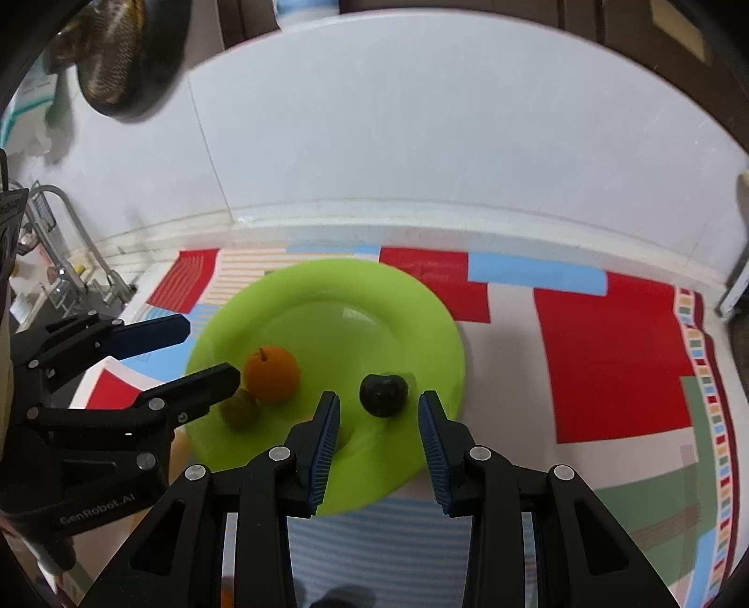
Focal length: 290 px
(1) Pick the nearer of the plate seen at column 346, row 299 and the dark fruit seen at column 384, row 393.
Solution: The dark fruit
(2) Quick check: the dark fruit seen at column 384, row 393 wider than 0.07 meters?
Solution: No
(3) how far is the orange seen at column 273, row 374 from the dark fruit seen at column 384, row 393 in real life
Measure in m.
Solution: 0.072 meters
